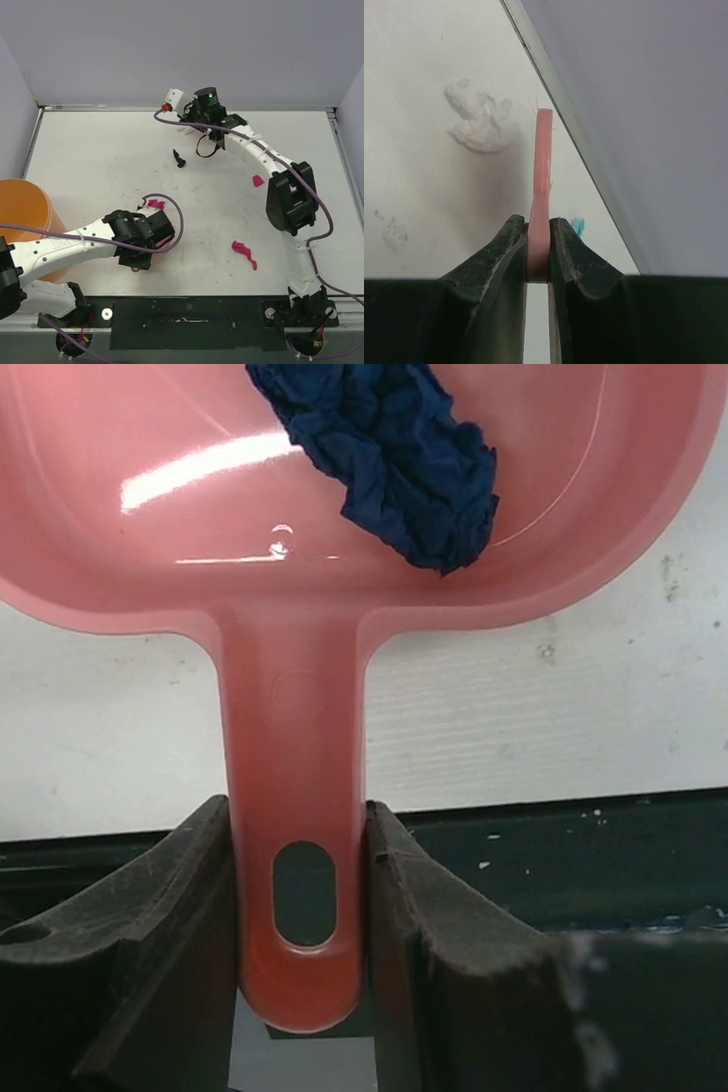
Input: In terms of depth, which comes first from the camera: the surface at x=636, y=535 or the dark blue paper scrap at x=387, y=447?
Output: the surface at x=636, y=535
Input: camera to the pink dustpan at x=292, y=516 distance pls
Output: about 154 mm
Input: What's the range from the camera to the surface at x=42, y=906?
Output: about 266 mm
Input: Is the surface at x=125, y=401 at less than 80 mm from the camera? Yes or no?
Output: no
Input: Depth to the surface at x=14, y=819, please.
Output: about 251 mm
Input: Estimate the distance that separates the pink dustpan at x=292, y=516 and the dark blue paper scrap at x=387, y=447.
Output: about 28 mm
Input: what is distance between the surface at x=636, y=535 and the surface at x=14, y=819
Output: about 240 mm
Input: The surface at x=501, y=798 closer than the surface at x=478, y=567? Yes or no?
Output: no
